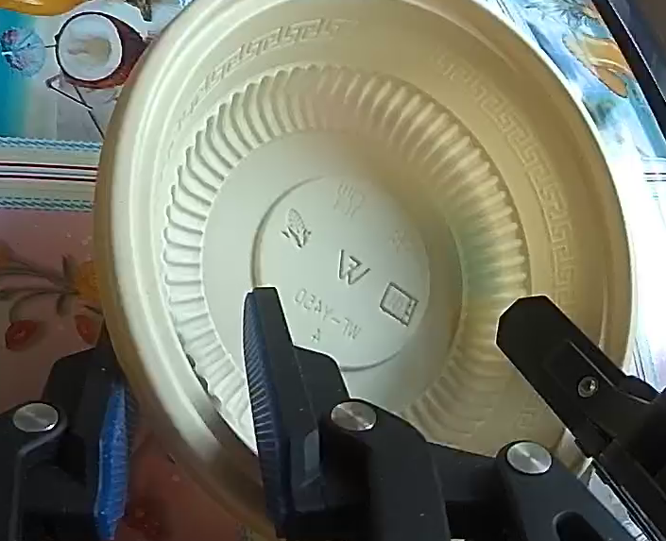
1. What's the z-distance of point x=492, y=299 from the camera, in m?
0.174 m
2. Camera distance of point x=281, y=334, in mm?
105 mm
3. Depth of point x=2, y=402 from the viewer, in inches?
4.5 in
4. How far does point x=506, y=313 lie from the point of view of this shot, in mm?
155 mm
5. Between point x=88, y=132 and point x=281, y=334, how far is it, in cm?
8.8 cm
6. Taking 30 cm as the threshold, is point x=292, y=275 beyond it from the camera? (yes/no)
no
